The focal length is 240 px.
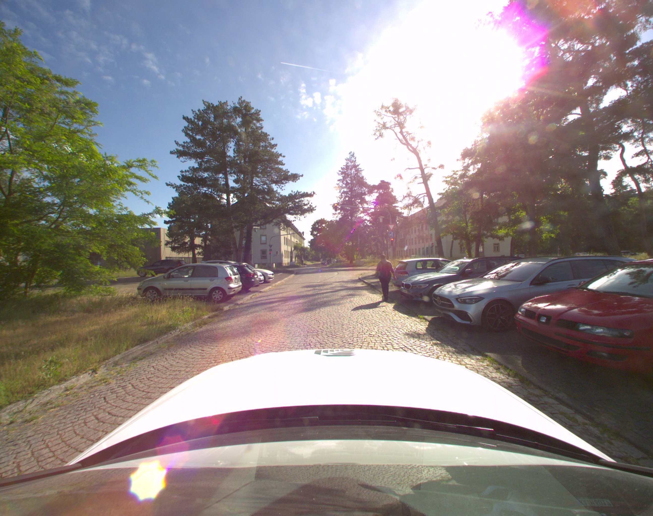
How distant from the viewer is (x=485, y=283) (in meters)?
5.42

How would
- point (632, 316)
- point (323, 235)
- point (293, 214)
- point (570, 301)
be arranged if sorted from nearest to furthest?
point (632, 316) → point (570, 301) → point (293, 214) → point (323, 235)

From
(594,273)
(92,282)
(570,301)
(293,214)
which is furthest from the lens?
(293,214)

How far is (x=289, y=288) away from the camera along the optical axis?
13.2 metres

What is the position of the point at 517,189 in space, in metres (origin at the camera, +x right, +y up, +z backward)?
(7.79, 2.77, -10.21)

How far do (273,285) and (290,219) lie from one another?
17.2 meters

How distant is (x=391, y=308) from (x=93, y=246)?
12047mm

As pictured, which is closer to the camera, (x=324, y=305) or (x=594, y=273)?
(x=594, y=273)

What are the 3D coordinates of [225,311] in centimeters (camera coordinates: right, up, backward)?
(-346, -177, -800)

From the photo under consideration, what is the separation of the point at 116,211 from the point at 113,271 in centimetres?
336

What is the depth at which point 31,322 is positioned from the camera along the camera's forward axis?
6.20m

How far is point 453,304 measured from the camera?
210 inches

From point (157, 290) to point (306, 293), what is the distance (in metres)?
5.80

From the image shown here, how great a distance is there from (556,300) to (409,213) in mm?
27207

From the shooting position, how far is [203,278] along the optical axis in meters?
9.44

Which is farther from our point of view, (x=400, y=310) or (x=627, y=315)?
(x=400, y=310)

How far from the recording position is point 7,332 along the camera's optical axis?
213 inches

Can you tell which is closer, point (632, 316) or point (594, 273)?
point (632, 316)

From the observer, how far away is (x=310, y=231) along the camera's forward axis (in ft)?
223

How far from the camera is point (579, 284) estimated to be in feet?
14.1

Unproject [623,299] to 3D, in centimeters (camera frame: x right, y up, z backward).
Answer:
(388, -56, -324)

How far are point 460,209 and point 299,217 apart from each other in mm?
21707

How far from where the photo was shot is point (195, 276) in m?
9.48
